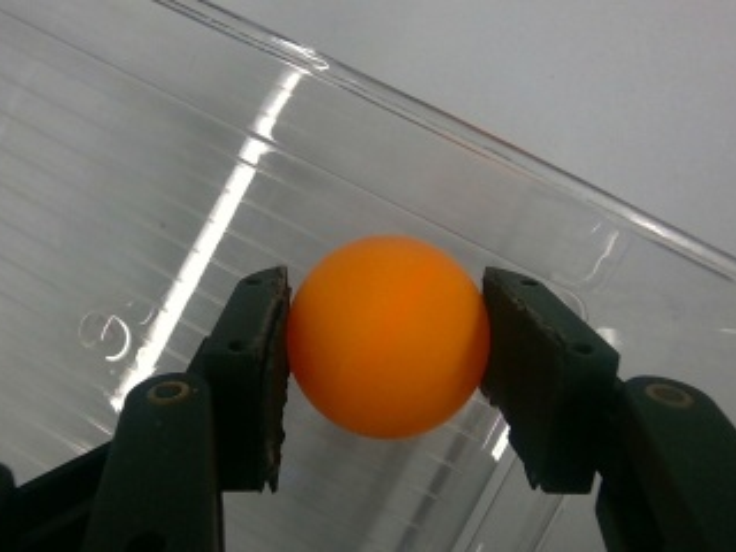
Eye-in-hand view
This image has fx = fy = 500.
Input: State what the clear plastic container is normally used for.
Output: Holding or storing things
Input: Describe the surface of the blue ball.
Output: The ball is orange, not blue; it's smooth.
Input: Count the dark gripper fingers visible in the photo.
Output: There are two dark gripper fingers.
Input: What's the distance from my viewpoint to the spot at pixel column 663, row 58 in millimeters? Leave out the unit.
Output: 151
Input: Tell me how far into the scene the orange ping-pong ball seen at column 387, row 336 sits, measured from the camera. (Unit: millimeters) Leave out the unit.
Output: 76
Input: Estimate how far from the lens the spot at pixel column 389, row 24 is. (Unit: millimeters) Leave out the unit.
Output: 156
